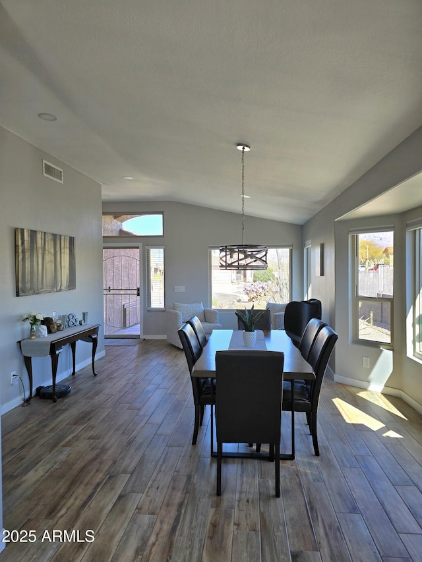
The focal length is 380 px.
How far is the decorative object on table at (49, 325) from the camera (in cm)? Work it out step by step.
Endpoints: (49, 316), (49, 333)
True size: about 20.4 cm
Apparent size = 333 - 316 = 17 px
Depth = focal length * true size / apparent size = 380 * 20.4 / 17 = 456.0 cm
